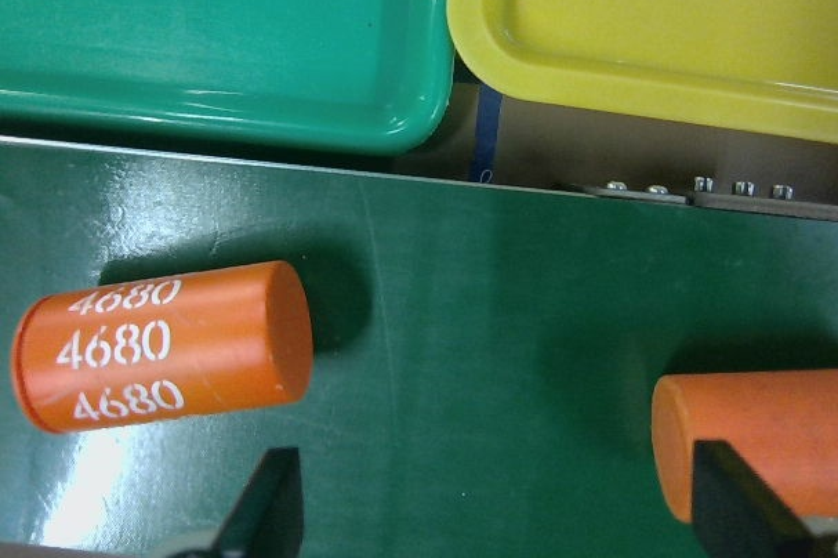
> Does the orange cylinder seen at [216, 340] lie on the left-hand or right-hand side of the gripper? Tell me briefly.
Left.
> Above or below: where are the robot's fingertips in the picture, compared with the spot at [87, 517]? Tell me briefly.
In the picture, the robot's fingertips are above the spot at [87, 517].
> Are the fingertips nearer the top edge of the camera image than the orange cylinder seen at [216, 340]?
No.
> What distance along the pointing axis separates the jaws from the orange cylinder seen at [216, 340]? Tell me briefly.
About 0.03 m.
